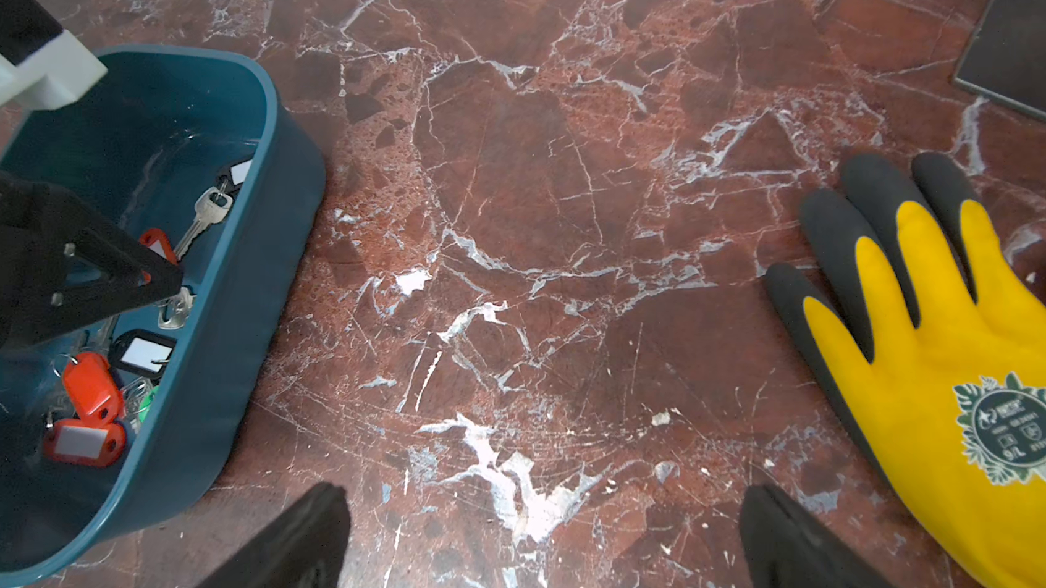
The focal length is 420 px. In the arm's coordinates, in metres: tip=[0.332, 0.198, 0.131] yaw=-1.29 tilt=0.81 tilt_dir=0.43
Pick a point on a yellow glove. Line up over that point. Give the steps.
Yellow glove: at (1008, 443)
Going straight down, the gripper lands at: (582, 457)
Offset right in the image ≈ 0.174 m
Offset up in the image ≈ 0.009 m
Image right, in the arm's axes = (cos(yaw), sin(yaw)) = (cos(-1.29), sin(-1.29)) = (0.277, -0.961)
Image up, in the arm's axes = (-sin(yaw), cos(yaw)) = (0.961, 0.277)
Move = offset right × image right + offset up × image up = 0.174 × (0.277, -0.961) + 0.009 × (0.961, 0.277) = (0.057, -0.165) m
Target = tip + move = (0.332, 0.198) + (0.057, -0.165) = (0.389, 0.033) m
Length of the move = √(0.057² + (-0.165)²) = 0.175 m
Lined up before moving (within 0.02 m)? 0.175 ≥ 0.02, so no
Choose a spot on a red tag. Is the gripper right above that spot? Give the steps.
Red tag: at (76, 443)
Going straight down, the gripper lands at: (582, 457)
Offset right in the image ≈ -0.291 m
Offset up in the image ≈ 0.003 m
Image right, in the arm's axes = (cos(yaw), sin(yaw)) = (cos(-1.29), sin(-1.29)) = (0.277, -0.961)
Image up, in the arm's axes = (-sin(yaw), cos(yaw)) = (0.961, 0.277)
Move = offset right × image right + offset up × image up = -0.291 × (0.277, -0.961) + 0.003 × (0.961, 0.277) = (-0.078, 0.280) m
Target = tip + move = (0.332, 0.198) + (-0.078, 0.280) = (0.254, 0.478) m
Length of the move = √((-0.078)² + 0.280²) = 0.291 m
Lined up (within 0.02 m)? 0.291 ≥ 0.02, so no
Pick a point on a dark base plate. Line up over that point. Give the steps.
Dark base plate: at (1036, 52)
Going straight down, the gripper lands at: (582, 457)
Offset right in the image ≈ 0.266 m
Offset up in the image ≈ 0.203 m
Image right, in the arm's axes = (cos(yaw), sin(yaw)) = (cos(-1.29), sin(-1.29)) = (0.277, -0.961)
Image up, in the arm's axes = (-sin(yaw), cos(yaw)) = (0.961, 0.277)
Move = offset right × image right + offset up × image up = 0.266 × (0.277, -0.961) + 0.203 × (0.961, 0.277) = (0.269, -0.199) m
Target = tip + move = (0.332, 0.198) + (0.269, -0.199) = (0.601, -0.001) m
Length of the move = √(0.269² + (-0.199)²) = 0.335 m
Lined up before moving (within 0.02 m)? 0.335 ≥ 0.02, so no
